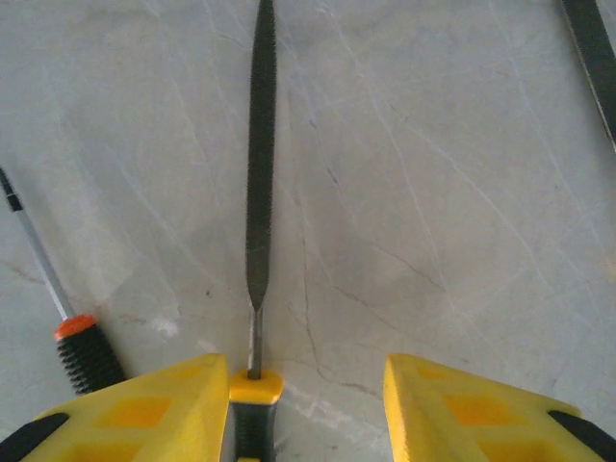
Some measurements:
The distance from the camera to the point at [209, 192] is 11 cm.
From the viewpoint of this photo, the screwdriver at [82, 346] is 11 cm away.
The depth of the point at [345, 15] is 10 cm.
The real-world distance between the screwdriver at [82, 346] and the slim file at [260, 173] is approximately 7 cm.
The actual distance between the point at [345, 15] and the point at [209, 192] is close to 6 cm.
